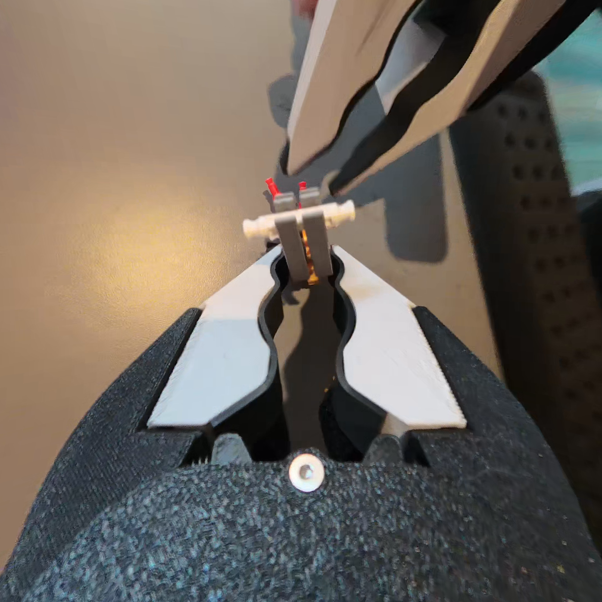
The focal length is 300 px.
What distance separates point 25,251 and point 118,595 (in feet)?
0.425

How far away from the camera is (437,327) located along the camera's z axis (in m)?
0.086

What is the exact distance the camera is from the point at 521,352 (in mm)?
191

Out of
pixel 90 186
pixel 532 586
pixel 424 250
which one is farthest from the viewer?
pixel 424 250

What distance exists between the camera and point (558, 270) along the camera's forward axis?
0.642ft

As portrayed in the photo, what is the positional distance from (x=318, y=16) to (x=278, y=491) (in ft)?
0.407

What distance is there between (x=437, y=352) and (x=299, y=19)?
20.2 centimetres

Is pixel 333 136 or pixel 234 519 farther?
pixel 333 136

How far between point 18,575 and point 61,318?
0.328 ft

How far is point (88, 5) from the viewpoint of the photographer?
5.15 inches

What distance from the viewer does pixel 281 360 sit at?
0.154 metres

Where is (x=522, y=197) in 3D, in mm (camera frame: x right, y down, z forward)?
(147, -69, 188)

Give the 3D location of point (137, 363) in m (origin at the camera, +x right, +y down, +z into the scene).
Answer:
(-0.041, 0.015, 0.080)

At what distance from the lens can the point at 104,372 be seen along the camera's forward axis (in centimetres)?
13.0

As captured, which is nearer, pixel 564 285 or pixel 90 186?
pixel 90 186

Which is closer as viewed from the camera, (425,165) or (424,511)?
(424,511)

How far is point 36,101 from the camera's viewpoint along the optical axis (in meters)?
0.124

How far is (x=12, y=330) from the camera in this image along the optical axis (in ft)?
0.396

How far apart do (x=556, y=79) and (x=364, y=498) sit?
96.47 inches

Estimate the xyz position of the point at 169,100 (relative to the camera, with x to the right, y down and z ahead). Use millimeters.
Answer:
(-62, -97, 141)

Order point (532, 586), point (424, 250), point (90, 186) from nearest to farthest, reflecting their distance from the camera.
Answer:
1. point (532, 586)
2. point (90, 186)
3. point (424, 250)

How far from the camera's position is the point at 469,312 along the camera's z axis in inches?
7.71

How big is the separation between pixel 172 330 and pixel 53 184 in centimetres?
9.4
